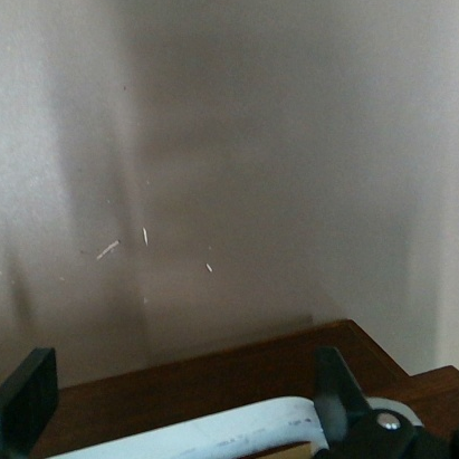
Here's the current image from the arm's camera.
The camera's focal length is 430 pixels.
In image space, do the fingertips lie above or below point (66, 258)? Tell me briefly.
In the image, the fingertips are below point (66, 258).

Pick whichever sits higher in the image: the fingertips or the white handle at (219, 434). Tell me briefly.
In the image, the fingertips appear higher than the white handle at (219, 434).

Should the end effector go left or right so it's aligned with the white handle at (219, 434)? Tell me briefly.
right

